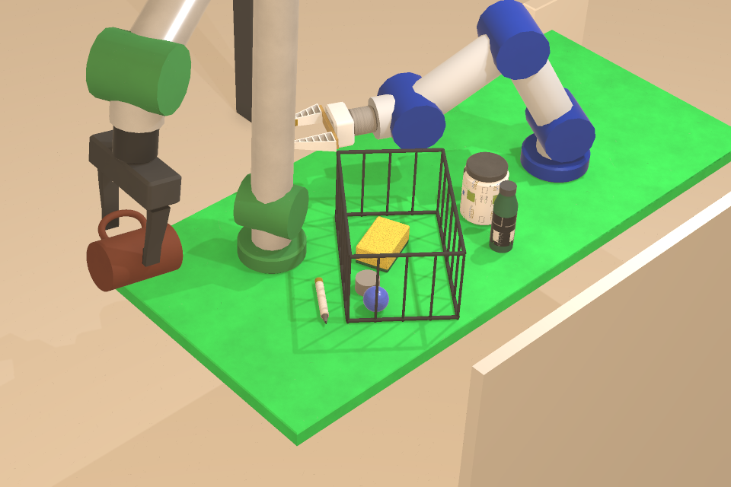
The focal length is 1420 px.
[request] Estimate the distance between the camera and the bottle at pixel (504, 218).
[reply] 8.2 feet
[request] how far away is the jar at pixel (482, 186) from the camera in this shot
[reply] 8.3 feet
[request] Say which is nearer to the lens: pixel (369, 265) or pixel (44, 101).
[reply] pixel (369, 265)
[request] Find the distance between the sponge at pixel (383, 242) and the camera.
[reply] 8.2 feet
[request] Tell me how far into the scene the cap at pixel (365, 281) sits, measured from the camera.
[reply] 8.0 feet
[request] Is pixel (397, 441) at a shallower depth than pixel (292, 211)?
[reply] no
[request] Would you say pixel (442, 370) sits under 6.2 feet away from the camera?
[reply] no
